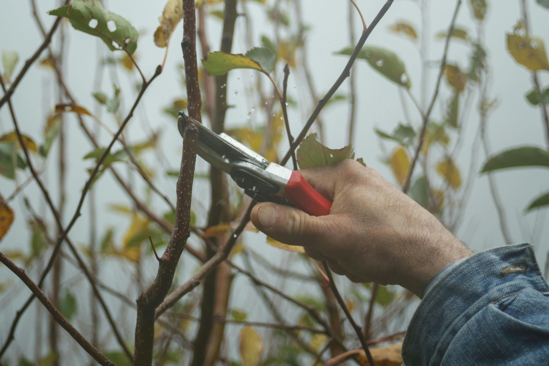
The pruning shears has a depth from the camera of 30 cm.
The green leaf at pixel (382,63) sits 36 cm from the camera.
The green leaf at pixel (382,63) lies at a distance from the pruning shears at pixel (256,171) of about 14 cm.
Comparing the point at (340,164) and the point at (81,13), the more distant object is the point at (340,164).
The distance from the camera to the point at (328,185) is 34 cm.
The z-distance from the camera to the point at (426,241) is 32 cm.
